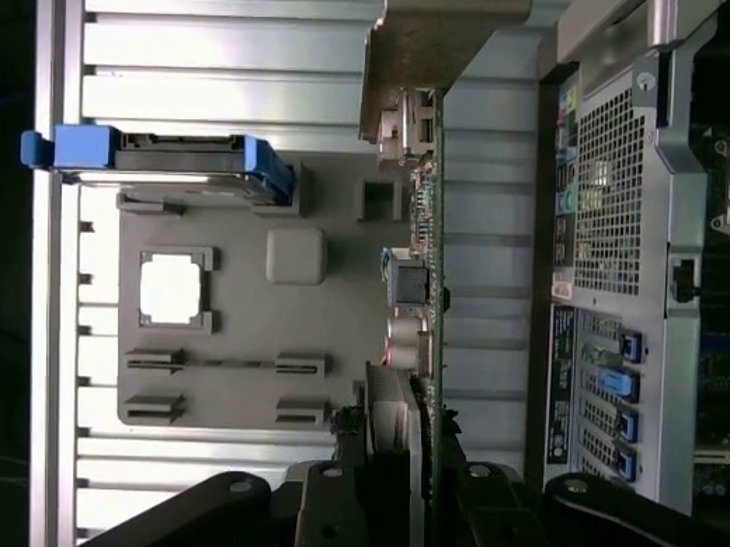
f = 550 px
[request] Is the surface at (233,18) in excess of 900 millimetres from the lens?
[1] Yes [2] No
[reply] [2] No
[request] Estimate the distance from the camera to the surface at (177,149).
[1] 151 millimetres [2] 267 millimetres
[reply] [2] 267 millimetres
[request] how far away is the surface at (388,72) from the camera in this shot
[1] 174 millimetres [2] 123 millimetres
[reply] [2] 123 millimetres
